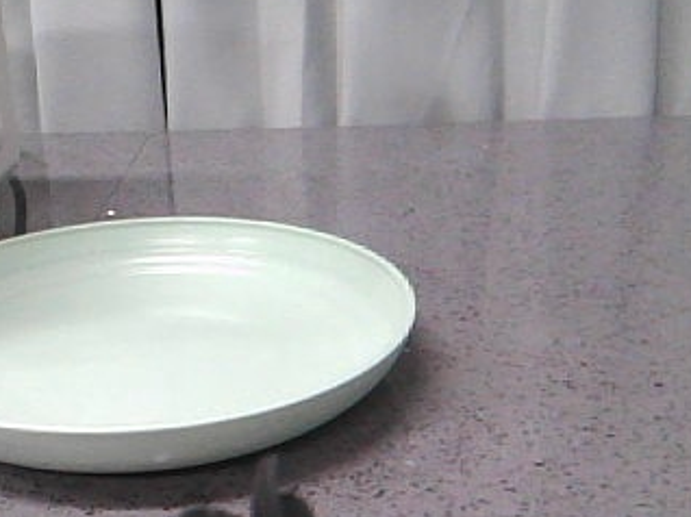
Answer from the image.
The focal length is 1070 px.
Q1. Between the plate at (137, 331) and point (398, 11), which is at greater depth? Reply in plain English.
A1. Point (398, 11), by depth.

